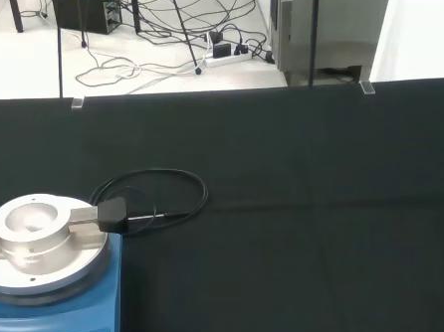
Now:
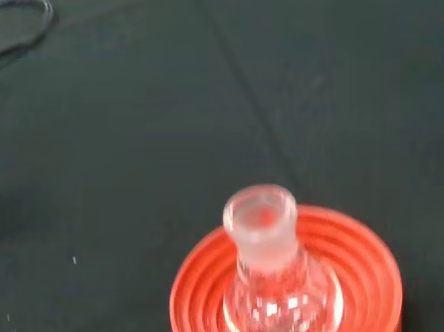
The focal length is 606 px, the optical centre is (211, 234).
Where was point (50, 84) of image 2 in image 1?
[204, 255]
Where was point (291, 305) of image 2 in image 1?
out of view
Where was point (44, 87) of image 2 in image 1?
[199, 256]
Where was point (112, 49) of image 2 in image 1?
[248, 240]
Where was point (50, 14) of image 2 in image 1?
[206, 196]
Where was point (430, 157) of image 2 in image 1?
out of view
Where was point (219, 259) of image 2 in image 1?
out of view
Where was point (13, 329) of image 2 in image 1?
out of view
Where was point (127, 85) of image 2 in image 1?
[257, 274]
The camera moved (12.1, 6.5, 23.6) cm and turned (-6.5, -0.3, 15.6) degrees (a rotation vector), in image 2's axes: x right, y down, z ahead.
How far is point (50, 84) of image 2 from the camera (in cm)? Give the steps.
Same point in image 1: (204, 255)
Lens distortion: small
Corrected for the turn = (204, 255) rotated by (6.5, 0.3, -15.6) degrees = (204, 188)
Parallax in x = 204 - 50 = 154 px
Pixels from centre = 204 - 211 = -7 px
Depth = (focal length * move right - pixels from centre * move ahead) / parallax = (606 * 12.1 - (-7) * 23.6) / 154 = (7332.6 - (-165.2)) / 154 = 7497.8 / 154 = 48.7 cm
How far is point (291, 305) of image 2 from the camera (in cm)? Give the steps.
Same point in image 1: out of view, so can't triangulate
Estimated depth: about 24.1 cm
